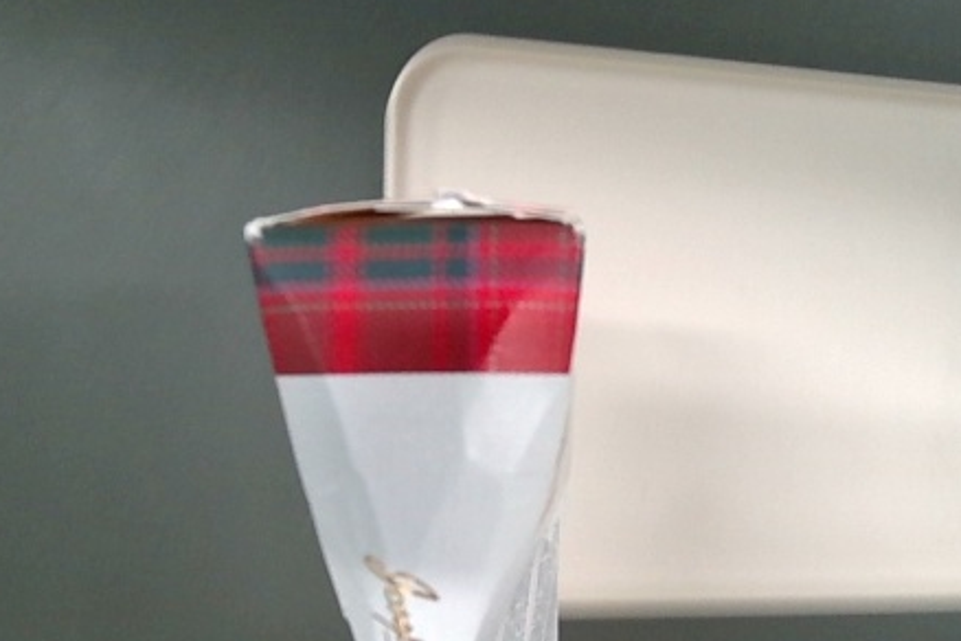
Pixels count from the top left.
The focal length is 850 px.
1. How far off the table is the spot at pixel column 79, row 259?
0.0 inches
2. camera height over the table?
15.7 inches
